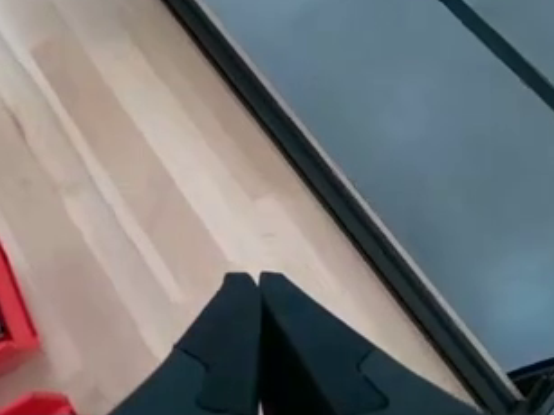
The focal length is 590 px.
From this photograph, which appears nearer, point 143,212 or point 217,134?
point 143,212

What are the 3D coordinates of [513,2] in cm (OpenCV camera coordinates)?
(76.1, -66.9, 202.3)

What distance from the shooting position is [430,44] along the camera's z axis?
6.136 ft

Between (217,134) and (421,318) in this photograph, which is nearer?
(421,318)

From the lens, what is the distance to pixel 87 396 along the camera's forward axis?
42.1cm

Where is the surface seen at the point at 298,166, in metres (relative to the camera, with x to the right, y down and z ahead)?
(0.018, -0.037, 0.538)

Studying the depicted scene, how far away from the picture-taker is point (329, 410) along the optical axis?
6.6cm

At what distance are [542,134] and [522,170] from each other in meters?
0.156

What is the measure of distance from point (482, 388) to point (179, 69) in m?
0.385

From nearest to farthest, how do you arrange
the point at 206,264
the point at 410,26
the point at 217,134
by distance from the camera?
the point at 206,264
the point at 217,134
the point at 410,26

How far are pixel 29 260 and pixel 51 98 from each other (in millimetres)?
161

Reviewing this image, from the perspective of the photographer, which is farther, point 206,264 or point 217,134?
point 217,134

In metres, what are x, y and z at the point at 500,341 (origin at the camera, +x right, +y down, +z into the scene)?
(0.528, 0.322, 1.481)

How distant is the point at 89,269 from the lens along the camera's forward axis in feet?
1.517

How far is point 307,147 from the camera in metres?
0.543

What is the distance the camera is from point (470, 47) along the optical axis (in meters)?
1.894

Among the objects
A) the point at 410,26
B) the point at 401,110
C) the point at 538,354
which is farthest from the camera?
the point at 410,26

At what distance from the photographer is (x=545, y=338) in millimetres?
1508

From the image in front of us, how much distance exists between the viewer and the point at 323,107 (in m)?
1.679

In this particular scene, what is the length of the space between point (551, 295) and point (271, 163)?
125.8 cm

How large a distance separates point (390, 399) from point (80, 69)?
21.25 inches

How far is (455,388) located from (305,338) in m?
0.446

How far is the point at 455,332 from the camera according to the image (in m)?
0.490
